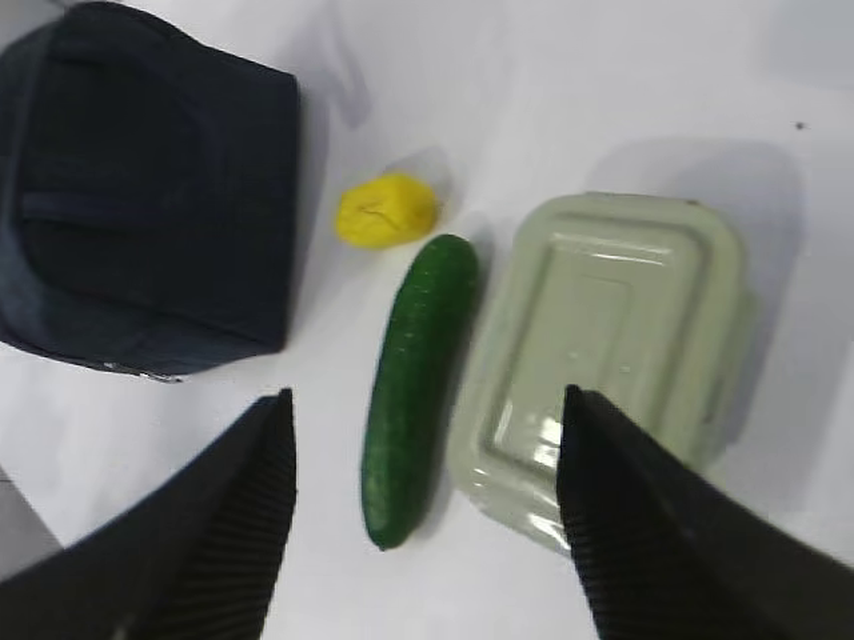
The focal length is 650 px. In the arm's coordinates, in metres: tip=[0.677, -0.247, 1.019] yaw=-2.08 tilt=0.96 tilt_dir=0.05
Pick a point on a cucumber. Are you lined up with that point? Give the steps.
Cucumber: at (416, 380)
Spot straight below the gripper: (714, 482)
Offset right in the image ≈ -0.136 m
Offset up in the image ≈ 0.058 m
Image right, in the arm's axes = (cos(yaw), sin(yaw)) = (cos(-2.08), sin(-2.08)) = (-0.487, -0.873)
Image up, in the arm's axes = (-sin(yaw), cos(yaw)) = (0.873, -0.487)
Move = offset right × image right + offset up × image up = -0.136 × (-0.487, -0.873) + 0.058 × (0.873, -0.487) = (0.117, 0.090) m
Goal = tip + move = (0.677, -0.247) + (0.117, 0.090) = (0.794, -0.157) m
Distance to move = √(0.117² + 0.090²) = 0.148 m
Lined up (within 0.02 m)? 0.148 ≥ 0.02, so no
